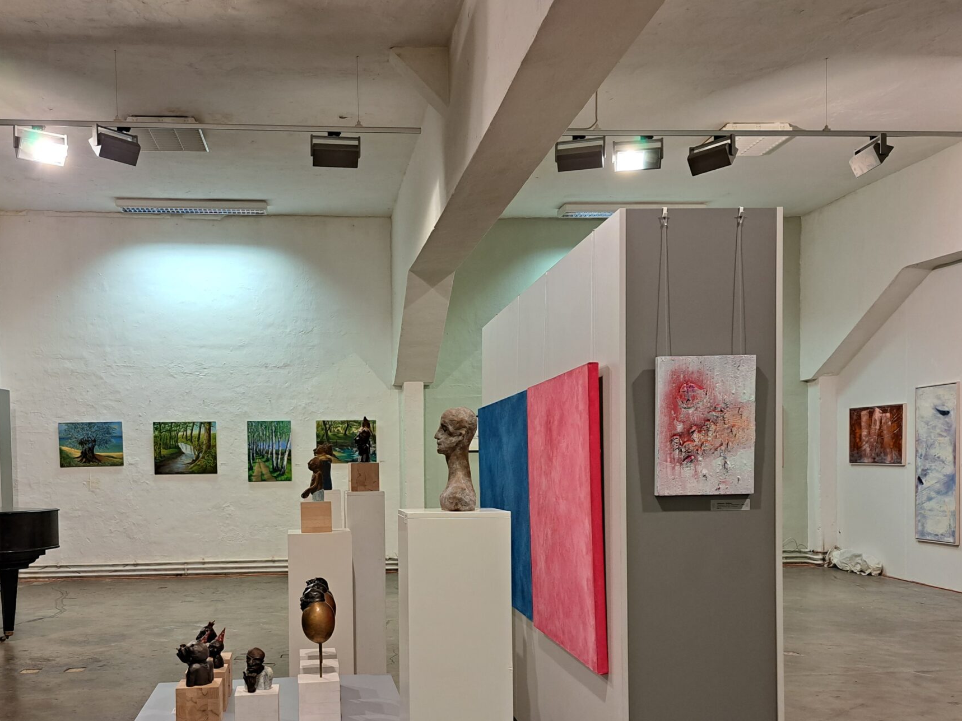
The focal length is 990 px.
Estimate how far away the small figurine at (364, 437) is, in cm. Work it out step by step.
Edges: (364, 418), (365, 462)
True size ≈ 23.9 cm
Size in the image = √((365 − 364)² + (462 − 418)²) = 44 px
Distance = focal length × true size / size in the image = 990 × 23.9 / 44 = 537.8 cm
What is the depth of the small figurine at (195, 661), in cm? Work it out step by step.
Edges: (190, 642), (201, 685)
True size ≈ 16.2 cm
Size in the image = √((201 − 190)² + (685 − 642)²) = 44 px
Distance = focal length × true size / size in the image = 990 × 16.2 / 44 = 364.5 cm
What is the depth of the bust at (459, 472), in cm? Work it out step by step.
Edges: (457, 406), (456, 511)
True size ≈ 31.4 cm
Size in the image = √((457 − 456)² + (511 − 406)²) = 105 px
Distance = focal length × true size / size in the image = 990 × 31.4 / 105 = 296.1 cm
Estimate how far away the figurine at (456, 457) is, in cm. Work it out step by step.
Edges: (456, 407), (456, 511)
True size ≈ 31.3 cm
Size in the image = 511 − 407 = 104 px
Distance = focal length × true size / size in the image = 990 × 31.3 / 104 = 298.0 cm
